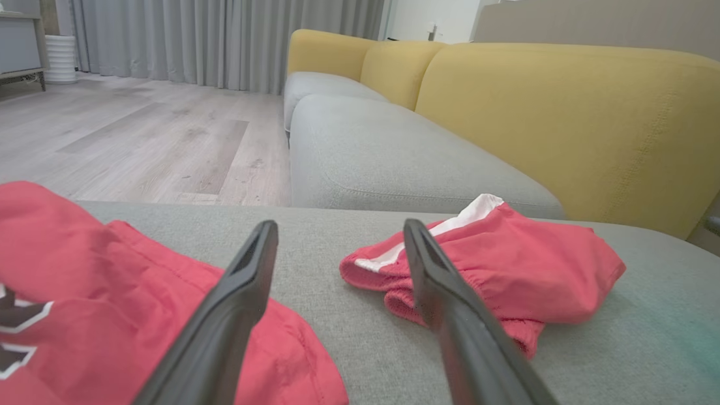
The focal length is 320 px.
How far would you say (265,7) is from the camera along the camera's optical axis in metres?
2.997

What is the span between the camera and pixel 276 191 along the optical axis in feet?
4.086

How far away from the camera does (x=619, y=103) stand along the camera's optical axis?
26.76 inches

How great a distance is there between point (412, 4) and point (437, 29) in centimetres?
61.4

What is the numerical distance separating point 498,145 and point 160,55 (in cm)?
331.3

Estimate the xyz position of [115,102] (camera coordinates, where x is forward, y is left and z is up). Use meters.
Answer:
(2.044, 1.674, 0.690)

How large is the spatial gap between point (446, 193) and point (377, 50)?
1.962m

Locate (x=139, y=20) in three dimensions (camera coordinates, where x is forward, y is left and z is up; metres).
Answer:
(2.781, 2.044, 1.699)

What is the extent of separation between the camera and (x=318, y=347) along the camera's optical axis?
0.593 feet

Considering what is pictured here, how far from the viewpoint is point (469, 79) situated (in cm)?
120.9

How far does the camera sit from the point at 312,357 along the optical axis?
0.175 meters

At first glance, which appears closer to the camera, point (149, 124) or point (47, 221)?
point (47, 221)

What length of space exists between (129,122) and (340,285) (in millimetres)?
2000

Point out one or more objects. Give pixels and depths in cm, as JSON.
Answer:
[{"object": "floor", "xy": [117, 132], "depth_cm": 153.4}]

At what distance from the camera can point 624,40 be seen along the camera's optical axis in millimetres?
982

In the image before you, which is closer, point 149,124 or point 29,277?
point 29,277

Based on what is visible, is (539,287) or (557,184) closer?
(539,287)

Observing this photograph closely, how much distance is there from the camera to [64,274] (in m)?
0.152
